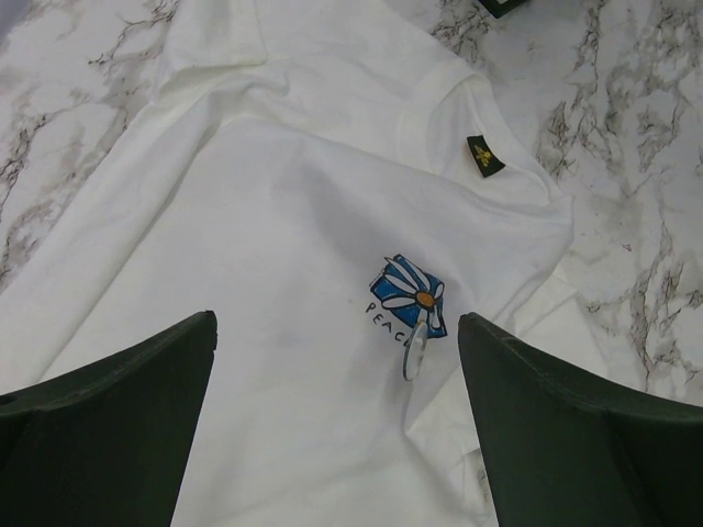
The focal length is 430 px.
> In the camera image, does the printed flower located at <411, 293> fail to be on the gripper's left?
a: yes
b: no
a: yes
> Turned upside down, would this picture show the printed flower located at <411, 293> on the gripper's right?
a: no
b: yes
a: no
